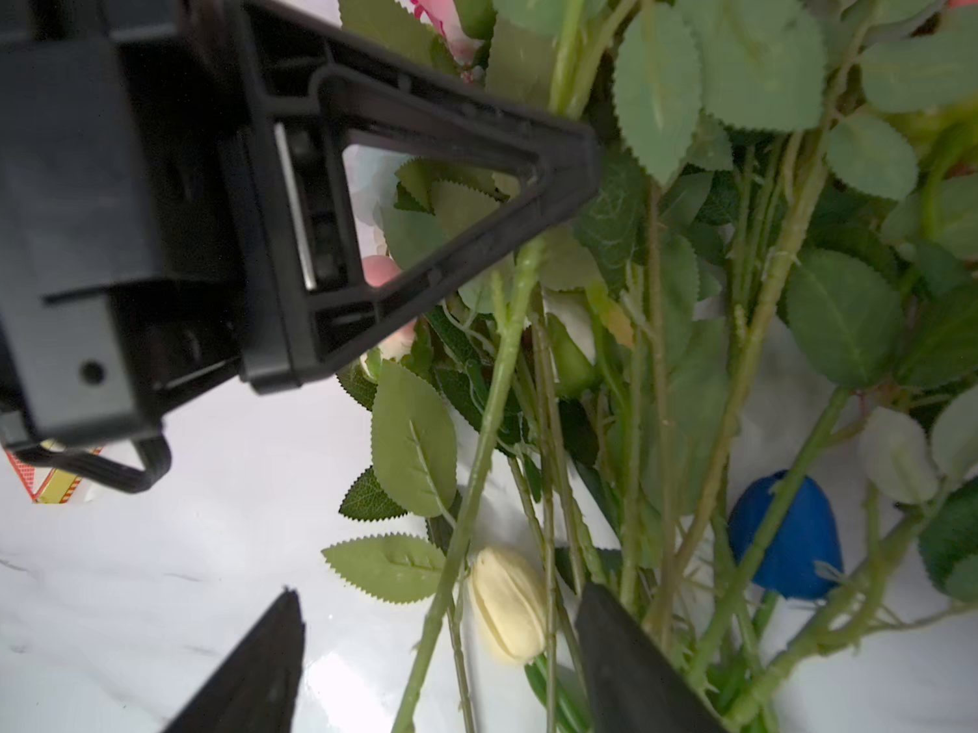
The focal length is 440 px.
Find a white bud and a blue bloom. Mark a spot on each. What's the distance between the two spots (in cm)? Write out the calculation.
White bud: at (507, 620), depth ~ 17.6 cm
Blue bloom: at (787, 540), depth ~ 15.4 cm
Offset in the image plane ~ 10.3 cm
Depth offset = 17.6 - 15.4 = 2.2 cm
Straight-line distance = sqrt(offset in the image plane**2 + depth offset**2) = sqrt(10.3**2 + 2.2**2) = 10.5 cm
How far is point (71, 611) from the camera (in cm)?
29.6
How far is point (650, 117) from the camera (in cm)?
10.8
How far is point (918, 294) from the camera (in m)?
0.155
